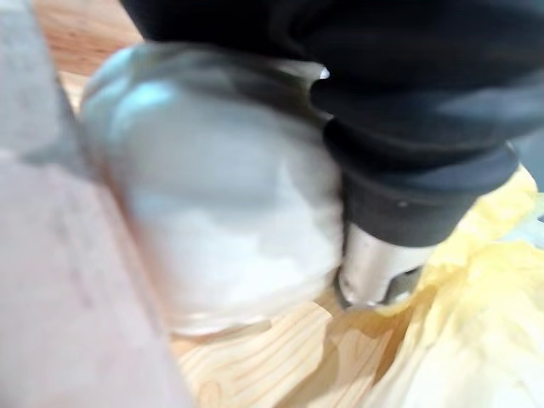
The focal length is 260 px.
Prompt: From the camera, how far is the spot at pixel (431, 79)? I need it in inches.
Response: 2

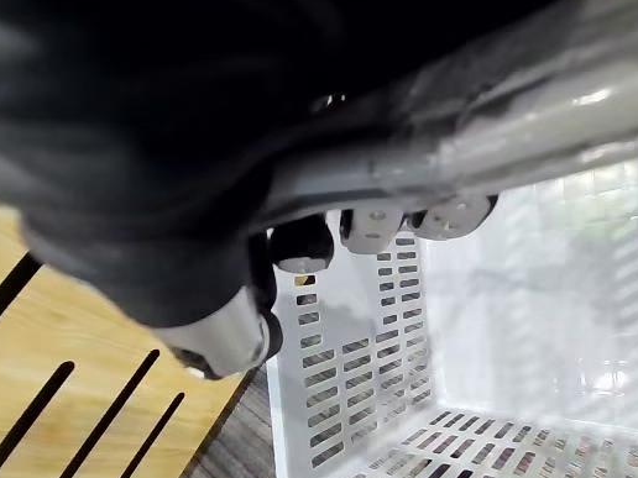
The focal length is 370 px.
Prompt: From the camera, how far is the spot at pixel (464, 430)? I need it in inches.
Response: 12

